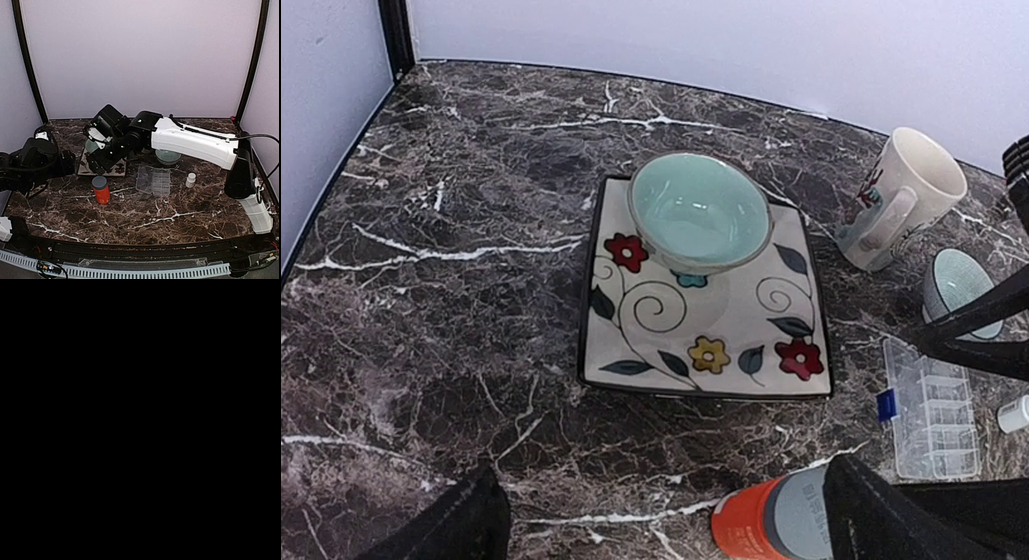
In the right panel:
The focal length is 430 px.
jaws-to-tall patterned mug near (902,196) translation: right: 0.201 meters; up: 0.005 meters; forward: 0.254 meters
